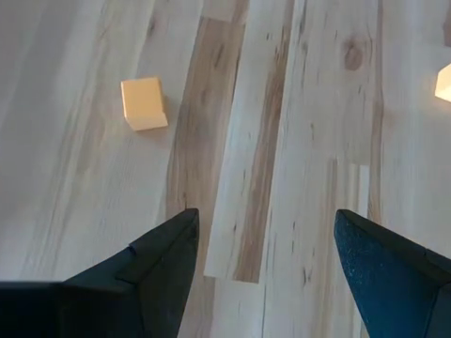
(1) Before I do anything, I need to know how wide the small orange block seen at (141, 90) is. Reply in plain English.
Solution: The width of the small orange block seen at (141, 90) is 2.8 cm.
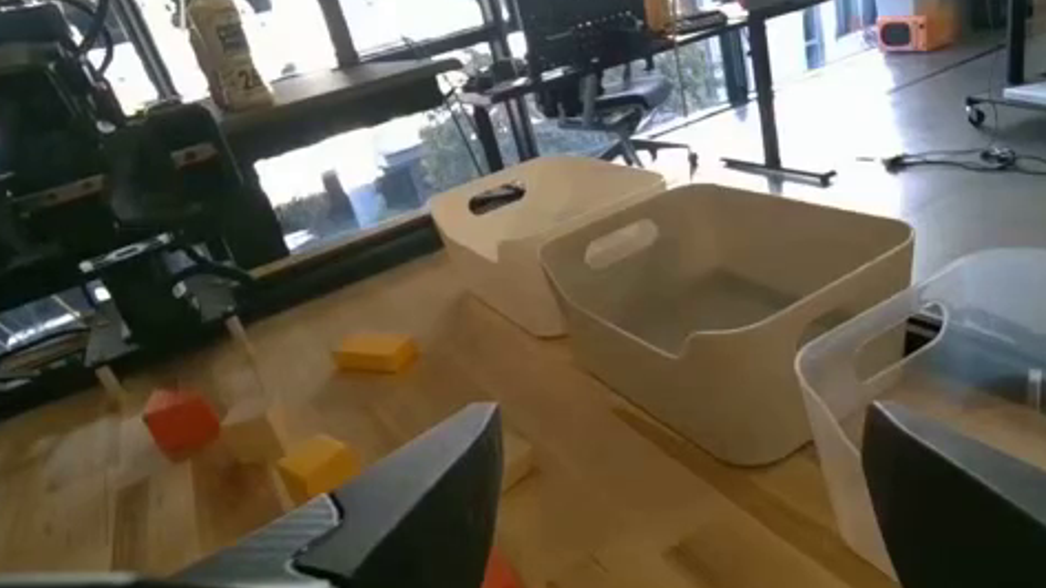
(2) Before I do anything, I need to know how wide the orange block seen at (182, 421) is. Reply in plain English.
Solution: The width of the orange block seen at (182, 421) is 4.0 cm.
